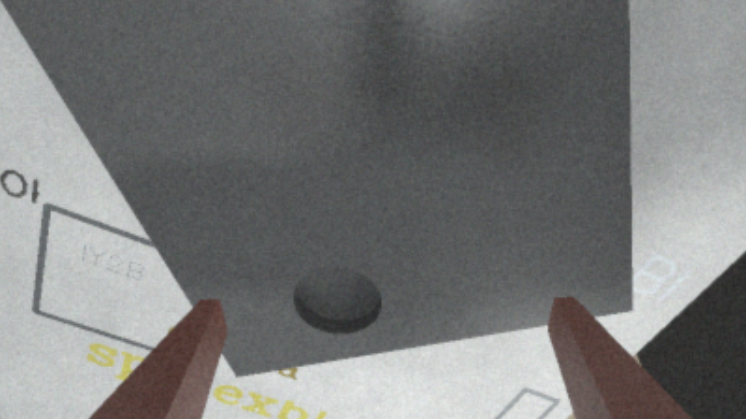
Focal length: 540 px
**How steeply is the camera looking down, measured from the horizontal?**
59°

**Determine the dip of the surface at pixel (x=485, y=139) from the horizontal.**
0°

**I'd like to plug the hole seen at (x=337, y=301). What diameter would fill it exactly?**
36 mm

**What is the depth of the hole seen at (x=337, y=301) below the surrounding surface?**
9 mm

